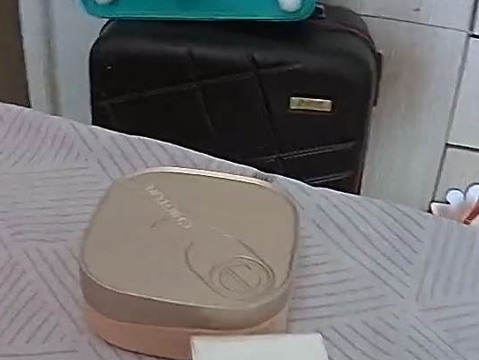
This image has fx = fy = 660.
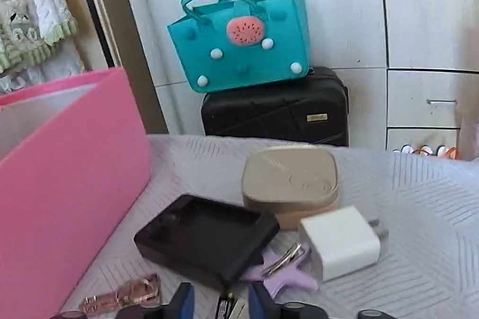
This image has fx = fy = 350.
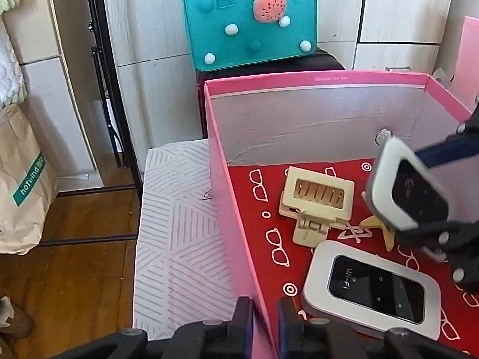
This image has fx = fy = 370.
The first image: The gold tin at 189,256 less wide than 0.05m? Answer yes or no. No.
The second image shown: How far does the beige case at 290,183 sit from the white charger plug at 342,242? Looks like 0.064m.
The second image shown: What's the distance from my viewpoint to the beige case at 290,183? I'd estimate 0.251m.
